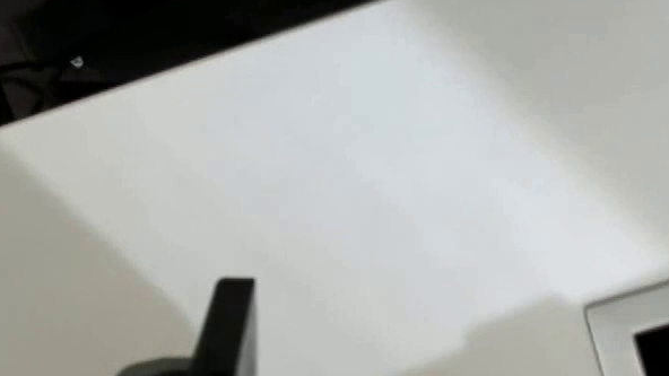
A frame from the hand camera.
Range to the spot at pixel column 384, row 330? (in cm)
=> Around 38.5 cm.
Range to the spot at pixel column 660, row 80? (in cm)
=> Roughly 36.1 cm.
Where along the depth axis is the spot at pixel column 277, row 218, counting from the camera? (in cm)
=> I'd say 38.3 cm.
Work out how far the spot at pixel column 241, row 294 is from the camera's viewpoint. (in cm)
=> The camera is 15.0 cm from the spot at pixel column 241, row 294.
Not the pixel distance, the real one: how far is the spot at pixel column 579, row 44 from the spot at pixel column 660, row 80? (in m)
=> 0.038 m or so.
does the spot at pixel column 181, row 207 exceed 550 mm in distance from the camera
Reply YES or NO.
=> NO.
